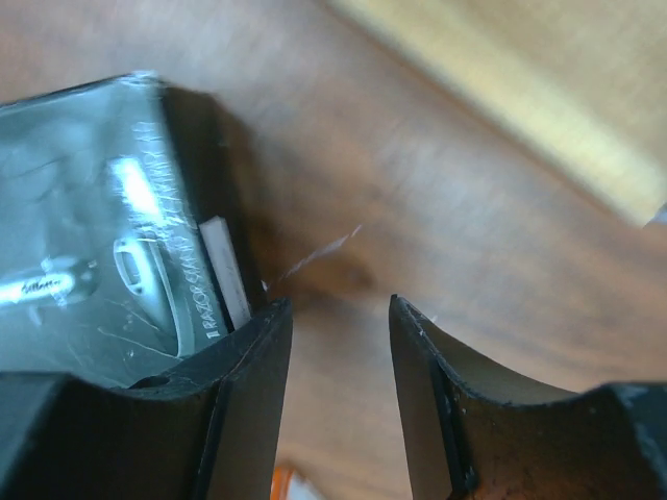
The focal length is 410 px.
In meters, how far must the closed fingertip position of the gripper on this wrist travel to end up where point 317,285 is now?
0.028

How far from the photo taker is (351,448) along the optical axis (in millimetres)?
198

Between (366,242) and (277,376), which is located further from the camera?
(366,242)

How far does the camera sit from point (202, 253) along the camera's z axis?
0.117 m

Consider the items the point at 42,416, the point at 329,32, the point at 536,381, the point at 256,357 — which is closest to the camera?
the point at 42,416

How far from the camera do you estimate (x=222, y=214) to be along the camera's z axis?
141mm

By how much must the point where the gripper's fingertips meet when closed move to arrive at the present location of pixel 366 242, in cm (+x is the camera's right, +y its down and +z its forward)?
(1.2, -2.4, 2.1)

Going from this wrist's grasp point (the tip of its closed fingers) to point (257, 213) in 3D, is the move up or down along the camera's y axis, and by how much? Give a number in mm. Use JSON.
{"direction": "up", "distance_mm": 36}

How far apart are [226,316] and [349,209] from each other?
69 millimetres

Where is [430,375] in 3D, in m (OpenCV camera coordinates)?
(0.018, 0.024, 0.083)

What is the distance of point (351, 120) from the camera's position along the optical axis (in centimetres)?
15.7

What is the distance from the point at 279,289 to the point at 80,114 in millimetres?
96

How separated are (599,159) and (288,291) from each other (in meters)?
0.131

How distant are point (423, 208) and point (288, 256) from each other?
59mm

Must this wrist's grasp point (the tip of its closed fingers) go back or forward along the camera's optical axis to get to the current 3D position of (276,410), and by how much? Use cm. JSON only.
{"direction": "back", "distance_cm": 2.4}

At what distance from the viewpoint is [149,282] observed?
0.381ft

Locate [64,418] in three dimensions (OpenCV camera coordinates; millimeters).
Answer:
(-24, 14, 35)

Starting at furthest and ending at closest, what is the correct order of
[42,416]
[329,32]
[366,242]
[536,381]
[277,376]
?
1. [366,242]
2. [329,32]
3. [277,376]
4. [536,381]
5. [42,416]

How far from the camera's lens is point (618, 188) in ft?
0.496

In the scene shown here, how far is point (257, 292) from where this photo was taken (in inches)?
6.35

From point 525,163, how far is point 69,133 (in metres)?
0.155

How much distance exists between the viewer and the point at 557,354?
18.5 centimetres

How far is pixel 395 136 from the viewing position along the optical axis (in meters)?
0.159

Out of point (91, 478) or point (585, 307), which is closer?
point (91, 478)

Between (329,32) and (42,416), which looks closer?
(42,416)

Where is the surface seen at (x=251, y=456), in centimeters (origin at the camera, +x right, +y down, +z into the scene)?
(-2.0, 4.5, 9.1)

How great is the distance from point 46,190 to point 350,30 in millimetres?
113
